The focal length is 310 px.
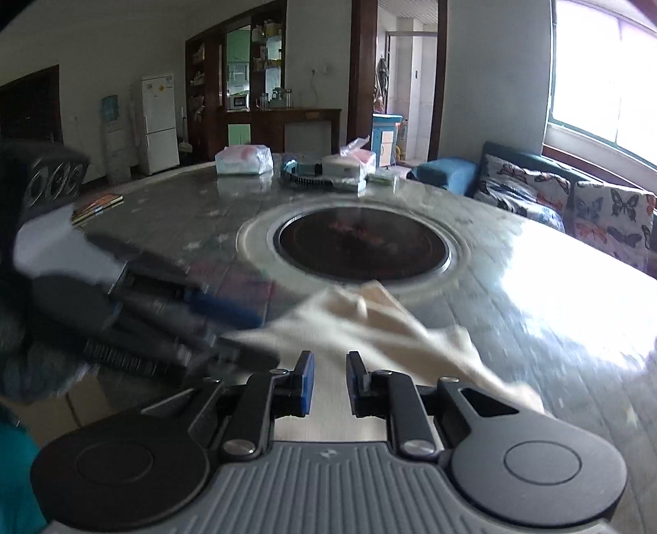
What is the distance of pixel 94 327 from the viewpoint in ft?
0.327

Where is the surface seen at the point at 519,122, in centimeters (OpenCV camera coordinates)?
(129.1, -109.8, 155.4)

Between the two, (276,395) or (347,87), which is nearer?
(276,395)

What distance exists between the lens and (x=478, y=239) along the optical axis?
426 millimetres

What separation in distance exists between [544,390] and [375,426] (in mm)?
154

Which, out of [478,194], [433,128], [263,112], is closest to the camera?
[478,194]

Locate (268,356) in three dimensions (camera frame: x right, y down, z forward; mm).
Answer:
(-37, 44, 181)

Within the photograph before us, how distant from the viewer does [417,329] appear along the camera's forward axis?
0.222 meters

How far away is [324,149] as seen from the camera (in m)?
2.605

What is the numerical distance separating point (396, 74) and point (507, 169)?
3089 millimetres

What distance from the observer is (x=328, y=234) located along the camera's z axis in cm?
41.8

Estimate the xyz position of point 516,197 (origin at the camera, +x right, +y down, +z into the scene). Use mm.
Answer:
(1087, -501, 1472)

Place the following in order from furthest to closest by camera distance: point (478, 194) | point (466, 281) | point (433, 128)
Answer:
point (433, 128) > point (478, 194) > point (466, 281)

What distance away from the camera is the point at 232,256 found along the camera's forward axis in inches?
13.99

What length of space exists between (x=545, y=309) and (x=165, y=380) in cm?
36.0

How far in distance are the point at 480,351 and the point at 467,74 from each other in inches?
87.73

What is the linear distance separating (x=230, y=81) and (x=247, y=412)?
4.990 metres

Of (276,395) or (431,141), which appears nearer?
(276,395)

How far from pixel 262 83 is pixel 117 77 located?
231.5cm

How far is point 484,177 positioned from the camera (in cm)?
166.1

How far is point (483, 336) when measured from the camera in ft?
0.808

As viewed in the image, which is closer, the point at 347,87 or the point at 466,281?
the point at 466,281

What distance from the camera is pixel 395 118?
3203mm
